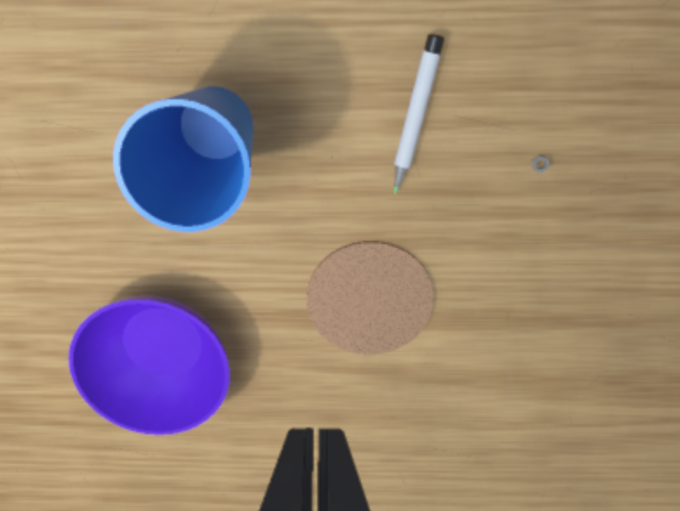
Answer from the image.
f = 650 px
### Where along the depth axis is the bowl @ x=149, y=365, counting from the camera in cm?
~48 centimetres

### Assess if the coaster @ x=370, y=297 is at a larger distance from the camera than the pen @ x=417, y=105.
Yes

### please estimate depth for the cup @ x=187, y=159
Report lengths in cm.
~40 centimetres

